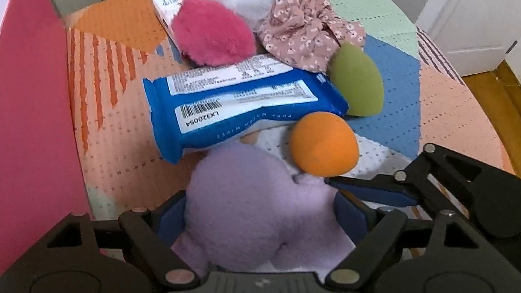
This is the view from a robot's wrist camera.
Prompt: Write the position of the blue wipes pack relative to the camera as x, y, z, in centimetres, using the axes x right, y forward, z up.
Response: (-3.6, 16.9, 1.4)

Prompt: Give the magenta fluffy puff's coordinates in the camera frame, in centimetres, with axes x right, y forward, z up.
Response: (-3.5, 18.5, 6.8)

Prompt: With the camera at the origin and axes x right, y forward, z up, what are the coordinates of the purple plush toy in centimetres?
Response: (-0.6, 13.4, -4.2)

